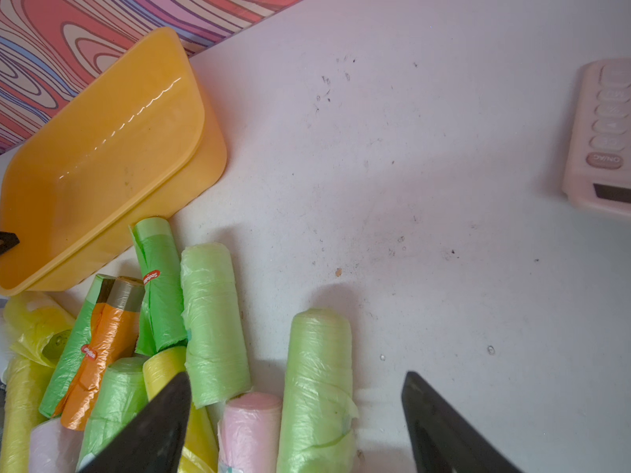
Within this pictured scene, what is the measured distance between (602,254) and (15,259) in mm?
643

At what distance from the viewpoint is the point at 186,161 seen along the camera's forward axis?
0.27 meters

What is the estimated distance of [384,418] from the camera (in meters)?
0.22

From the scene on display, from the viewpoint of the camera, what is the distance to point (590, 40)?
0.25 metres

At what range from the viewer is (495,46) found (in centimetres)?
27.8

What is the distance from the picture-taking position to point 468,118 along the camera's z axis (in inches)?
10.43

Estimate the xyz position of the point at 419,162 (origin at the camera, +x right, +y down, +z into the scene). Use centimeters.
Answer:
(9.9, -6.7, 26.7)

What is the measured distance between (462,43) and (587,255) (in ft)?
0.72

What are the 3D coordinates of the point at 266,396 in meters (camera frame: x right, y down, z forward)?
(-0.045, 0.135, 0.237)

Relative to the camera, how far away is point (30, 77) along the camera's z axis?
46.6cm

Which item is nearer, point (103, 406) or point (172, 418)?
point (172, 418)

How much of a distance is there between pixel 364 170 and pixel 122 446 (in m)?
0.27

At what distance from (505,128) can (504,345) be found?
0.17 m

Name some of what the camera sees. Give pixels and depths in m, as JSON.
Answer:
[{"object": "box", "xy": [102, 163], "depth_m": 0.419}, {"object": "light green roll", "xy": [314, 388], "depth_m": 0.198}]

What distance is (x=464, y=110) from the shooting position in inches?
10.58

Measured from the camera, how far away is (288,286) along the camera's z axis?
269 millimetres

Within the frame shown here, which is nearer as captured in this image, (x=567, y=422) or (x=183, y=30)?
(x=567, y=422)

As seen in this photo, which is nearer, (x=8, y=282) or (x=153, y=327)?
(x=153, y=327)
